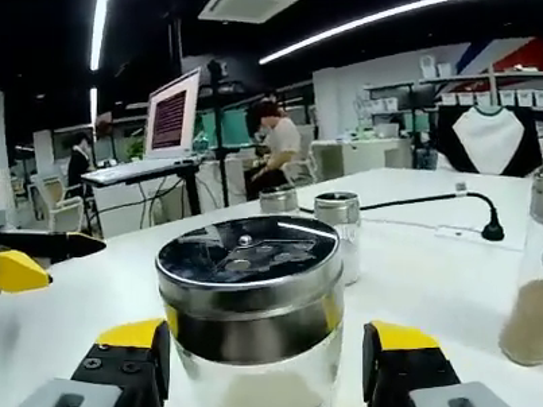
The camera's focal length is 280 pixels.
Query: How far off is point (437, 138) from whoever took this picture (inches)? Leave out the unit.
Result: 38.7
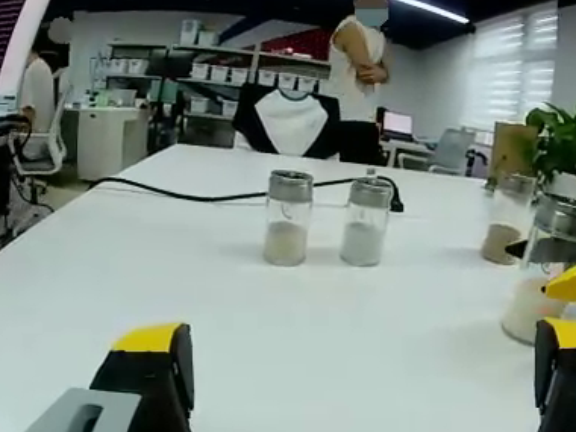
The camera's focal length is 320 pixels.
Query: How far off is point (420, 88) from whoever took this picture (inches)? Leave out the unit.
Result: 180.2
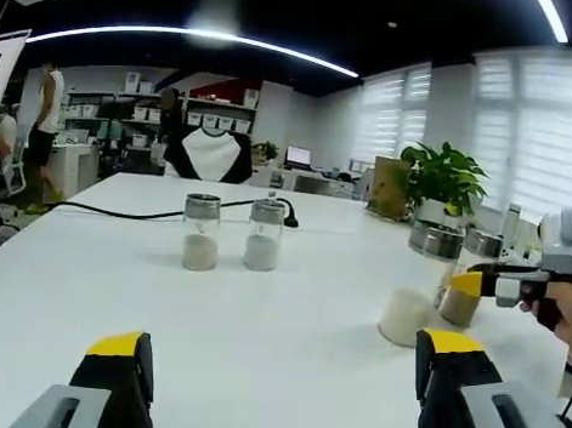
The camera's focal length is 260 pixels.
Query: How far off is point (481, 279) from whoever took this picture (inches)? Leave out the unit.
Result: 8.6
